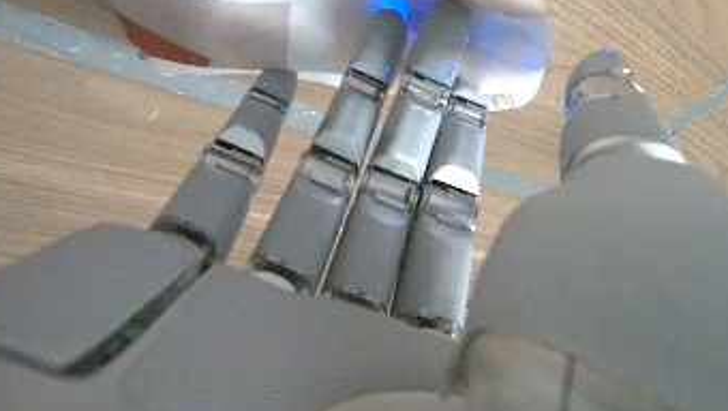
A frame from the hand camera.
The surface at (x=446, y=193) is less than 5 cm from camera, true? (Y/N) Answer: N.
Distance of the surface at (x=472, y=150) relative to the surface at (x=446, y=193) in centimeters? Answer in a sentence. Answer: Going straight from the surface at (x=446, y=193) to the surface at (x=472, y=150) covers 1.5 cm.
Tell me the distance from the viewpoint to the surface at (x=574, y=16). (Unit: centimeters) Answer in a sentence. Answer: The scene depth at the surface at (x=574, y=16) is 24.5 cm.
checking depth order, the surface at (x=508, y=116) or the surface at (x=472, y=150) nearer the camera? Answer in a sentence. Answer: Looking at the surface at (x=508, y=116) and the surface at (x=472, y=150), the camera sits closer to the surface at (x=472, y=150).
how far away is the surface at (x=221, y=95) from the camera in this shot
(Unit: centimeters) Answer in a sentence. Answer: The camera sees the surface at (x=221, y=95) at a depth of 24.9 cm.
